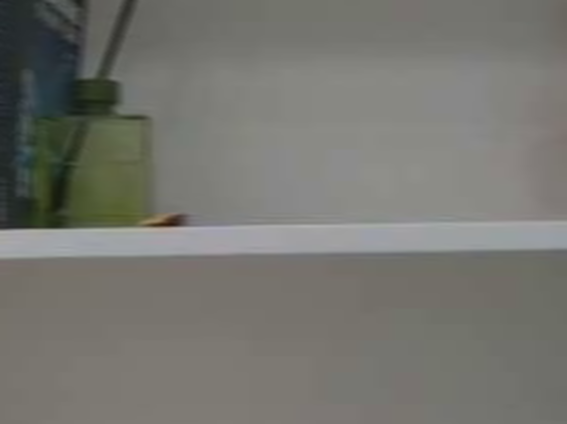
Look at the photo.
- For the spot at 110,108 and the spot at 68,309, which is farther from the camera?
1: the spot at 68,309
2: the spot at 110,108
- 1
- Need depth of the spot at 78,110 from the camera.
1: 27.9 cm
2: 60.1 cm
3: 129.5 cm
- 2
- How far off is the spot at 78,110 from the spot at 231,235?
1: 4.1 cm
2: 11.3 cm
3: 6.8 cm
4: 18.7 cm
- 4
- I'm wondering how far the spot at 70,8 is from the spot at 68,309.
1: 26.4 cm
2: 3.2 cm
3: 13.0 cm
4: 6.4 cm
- 1
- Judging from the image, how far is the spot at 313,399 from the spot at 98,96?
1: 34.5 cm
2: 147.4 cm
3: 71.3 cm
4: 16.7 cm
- 1
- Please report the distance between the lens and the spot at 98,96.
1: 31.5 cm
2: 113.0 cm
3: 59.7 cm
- 3
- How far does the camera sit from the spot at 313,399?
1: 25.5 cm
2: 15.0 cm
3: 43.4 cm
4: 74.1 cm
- 4
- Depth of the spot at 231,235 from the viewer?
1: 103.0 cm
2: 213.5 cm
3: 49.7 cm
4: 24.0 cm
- 3
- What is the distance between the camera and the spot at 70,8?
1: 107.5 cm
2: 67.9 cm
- 2
